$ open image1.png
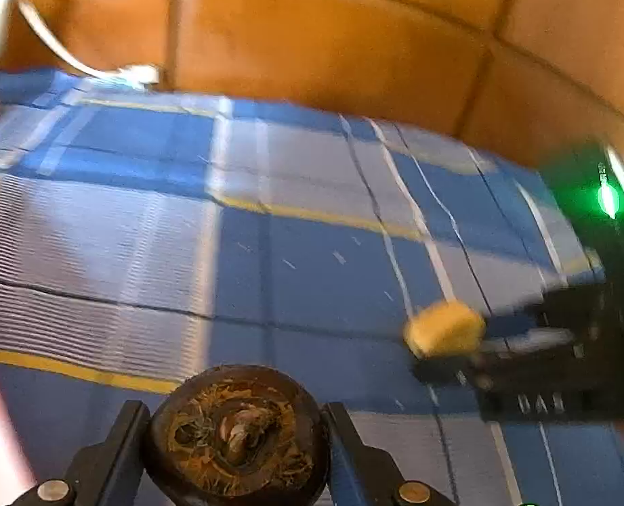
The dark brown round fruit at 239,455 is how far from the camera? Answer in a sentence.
The dark brown round fruit at 239,455 sits about 87 millimetres away.
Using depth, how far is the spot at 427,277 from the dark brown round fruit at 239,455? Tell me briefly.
Just about 239 millimetres.
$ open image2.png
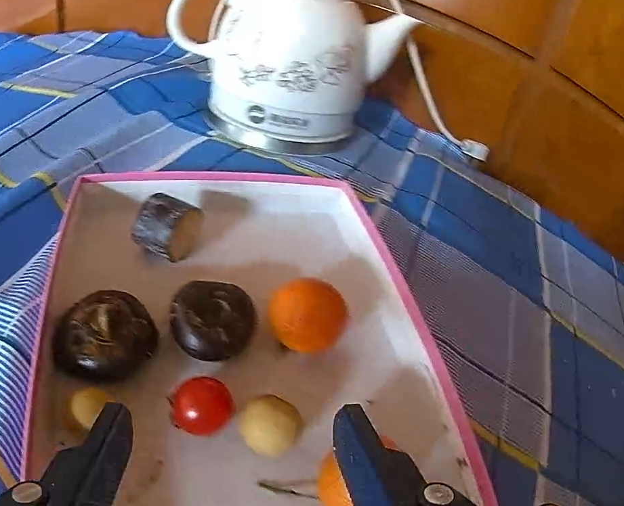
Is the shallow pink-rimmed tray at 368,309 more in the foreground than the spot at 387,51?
Yes.
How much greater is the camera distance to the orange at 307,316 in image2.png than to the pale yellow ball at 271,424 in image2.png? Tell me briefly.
Just about 39 millimetres.
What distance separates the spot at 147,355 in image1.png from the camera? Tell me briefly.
About 186 millimetres from the camera.
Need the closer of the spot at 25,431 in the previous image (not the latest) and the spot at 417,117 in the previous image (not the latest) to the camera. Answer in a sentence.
The spot at 25,431 in the previous image (not the latest) is closest.
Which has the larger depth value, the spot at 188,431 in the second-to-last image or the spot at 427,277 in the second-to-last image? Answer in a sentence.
It's the spot at 427,277 in the second-to-last image.
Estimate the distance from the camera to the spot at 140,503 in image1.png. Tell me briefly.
Somewhere near 131 millimetres.
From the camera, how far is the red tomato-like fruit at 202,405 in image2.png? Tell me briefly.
Close to 155 millimetres.
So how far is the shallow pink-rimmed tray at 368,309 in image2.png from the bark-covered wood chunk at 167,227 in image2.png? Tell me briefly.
Approximately 126 millimetres.
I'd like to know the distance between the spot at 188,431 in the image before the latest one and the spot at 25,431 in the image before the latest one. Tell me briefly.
Roughly 104 millimetres in a straight line.
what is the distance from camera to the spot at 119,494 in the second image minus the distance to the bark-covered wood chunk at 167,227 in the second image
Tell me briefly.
Looks like -82 millimetres.
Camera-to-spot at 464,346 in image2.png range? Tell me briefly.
Roughly 256 millimetres from the viewpoint.
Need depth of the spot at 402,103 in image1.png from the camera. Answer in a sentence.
I'd estimate 516 millimetres.
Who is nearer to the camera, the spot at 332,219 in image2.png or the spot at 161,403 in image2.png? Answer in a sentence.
That would be the spot at 161,403 in image2.png.
